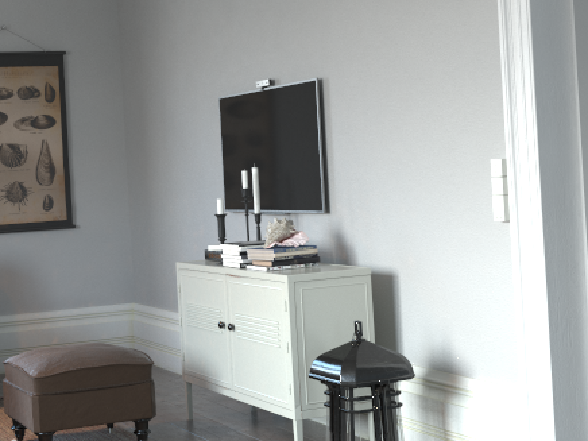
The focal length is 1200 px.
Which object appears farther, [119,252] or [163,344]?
[119,252]

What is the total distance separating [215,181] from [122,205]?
1.40m

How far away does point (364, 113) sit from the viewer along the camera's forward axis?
512 centimetres

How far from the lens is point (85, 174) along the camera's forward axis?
25.0ft

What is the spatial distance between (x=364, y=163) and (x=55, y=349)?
156 centimetres

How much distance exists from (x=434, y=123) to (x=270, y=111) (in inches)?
51.6

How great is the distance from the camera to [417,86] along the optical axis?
4759 millimetres

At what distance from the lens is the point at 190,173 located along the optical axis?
682 centimetres

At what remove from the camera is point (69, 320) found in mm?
7566

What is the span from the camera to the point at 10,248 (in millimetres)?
7395

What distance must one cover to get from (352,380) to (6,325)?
364 centimetres

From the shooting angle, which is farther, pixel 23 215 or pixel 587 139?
pixel 23 215

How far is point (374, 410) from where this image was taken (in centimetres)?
440

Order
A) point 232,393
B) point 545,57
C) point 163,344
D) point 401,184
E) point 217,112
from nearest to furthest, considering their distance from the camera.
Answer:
point 545,57 → point 401,184 → point 232,393 → point 217,112 → point 163,344

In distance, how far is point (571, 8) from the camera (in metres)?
4.19

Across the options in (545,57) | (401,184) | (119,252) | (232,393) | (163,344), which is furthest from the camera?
(119,252)

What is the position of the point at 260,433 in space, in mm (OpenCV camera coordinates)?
(-151, 950, 5395)

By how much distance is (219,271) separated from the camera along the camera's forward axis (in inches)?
208

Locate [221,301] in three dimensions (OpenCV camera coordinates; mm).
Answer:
(-319, 356, 5287)

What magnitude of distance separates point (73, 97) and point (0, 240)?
3.39 ft

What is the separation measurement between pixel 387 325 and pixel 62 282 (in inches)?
122

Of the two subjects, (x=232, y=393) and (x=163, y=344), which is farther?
(x=163, y=344)

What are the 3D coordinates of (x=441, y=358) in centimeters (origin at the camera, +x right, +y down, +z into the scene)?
(56, 53, 475)
